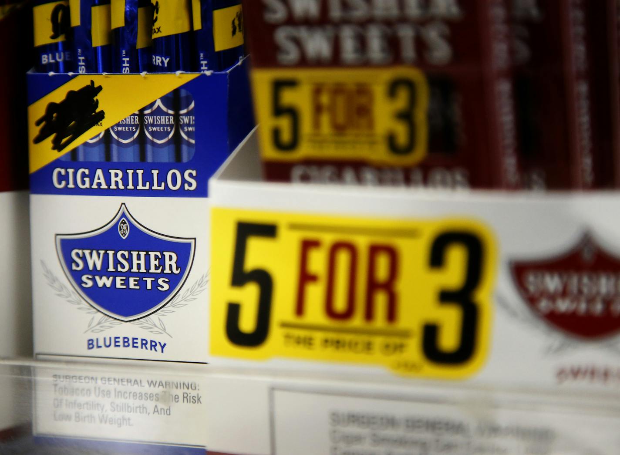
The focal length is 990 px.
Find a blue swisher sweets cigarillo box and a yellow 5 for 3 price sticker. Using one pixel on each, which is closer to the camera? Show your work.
Blue swisher sweets cigarillo box: pixel (126, 208), depth ≈ 37.5 cm
Yellow 5 for 3 price sticker: pixel (352, 289), depth ≈ 30.5 cm
Compare the depths: 30.5 < 37.5
Closer to the camera: yellow 5 for 3 price sticker
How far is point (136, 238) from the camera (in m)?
0.374
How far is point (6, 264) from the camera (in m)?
0.392
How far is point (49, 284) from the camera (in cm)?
38.7
